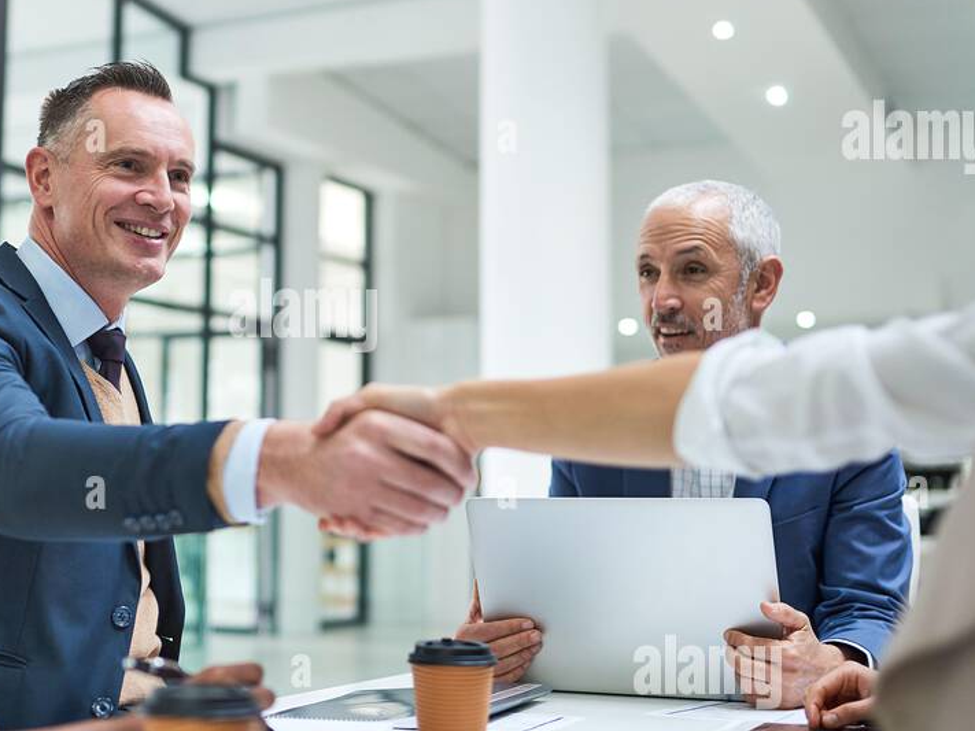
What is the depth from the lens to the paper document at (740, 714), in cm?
181.0
